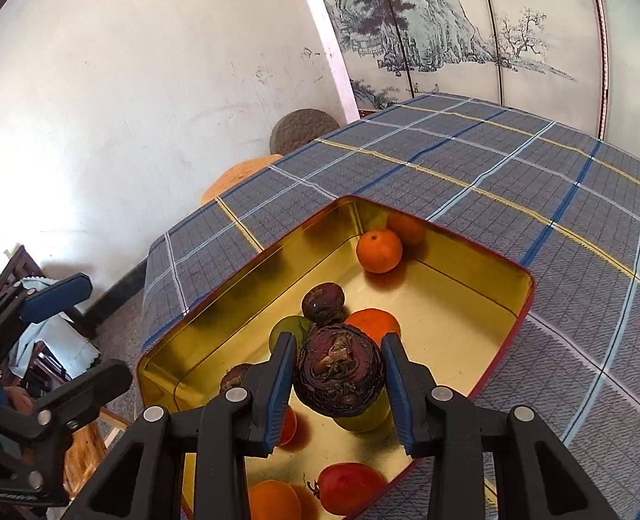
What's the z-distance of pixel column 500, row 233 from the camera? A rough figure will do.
22 cm
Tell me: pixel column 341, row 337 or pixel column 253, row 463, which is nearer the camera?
pixel column 341, row 337
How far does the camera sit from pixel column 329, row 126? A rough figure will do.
160 cm
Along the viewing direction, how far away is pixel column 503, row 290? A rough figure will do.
16 cm
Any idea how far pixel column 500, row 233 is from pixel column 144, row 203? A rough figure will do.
167 cm
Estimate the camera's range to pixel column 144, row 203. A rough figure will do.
137 cm
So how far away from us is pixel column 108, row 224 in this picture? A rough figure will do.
130 cm
